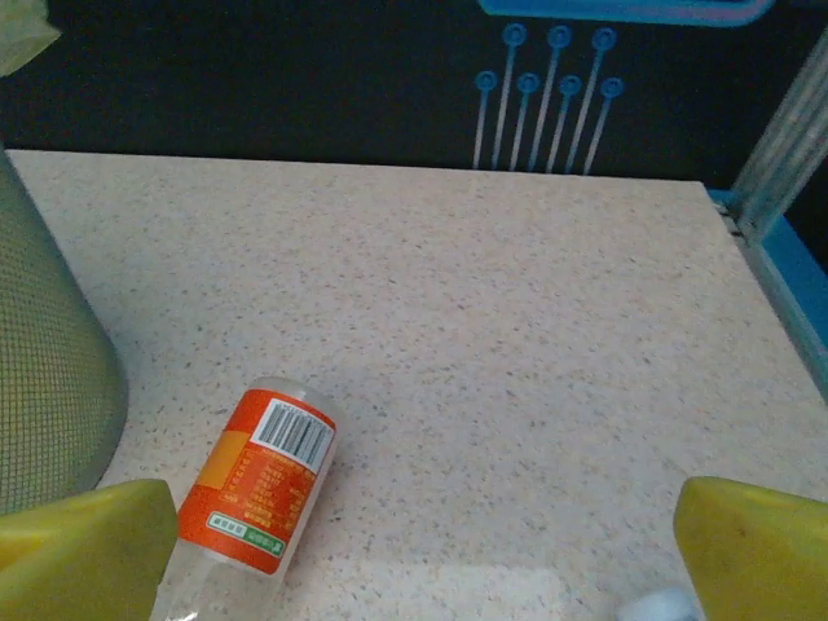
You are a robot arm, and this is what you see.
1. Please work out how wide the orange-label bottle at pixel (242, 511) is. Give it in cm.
5.2 cm.
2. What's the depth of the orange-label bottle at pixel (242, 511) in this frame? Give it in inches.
8.7 in.
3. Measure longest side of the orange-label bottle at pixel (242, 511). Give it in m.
0.074 m.
